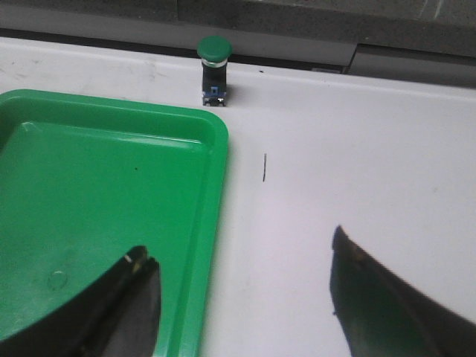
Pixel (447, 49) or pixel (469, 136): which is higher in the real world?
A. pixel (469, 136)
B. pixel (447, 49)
B. pixel (447, 49)
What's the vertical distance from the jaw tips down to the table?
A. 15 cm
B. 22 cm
B. 22 cm
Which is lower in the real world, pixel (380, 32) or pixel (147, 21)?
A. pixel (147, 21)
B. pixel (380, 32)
A. pixel (147, 21)
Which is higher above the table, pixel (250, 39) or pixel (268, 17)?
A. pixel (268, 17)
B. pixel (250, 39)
A. pixel (268, 17)
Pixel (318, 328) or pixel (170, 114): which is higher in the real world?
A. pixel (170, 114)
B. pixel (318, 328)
A. pixel (170, 114)
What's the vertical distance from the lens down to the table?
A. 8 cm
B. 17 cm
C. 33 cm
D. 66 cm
C. 33 cm
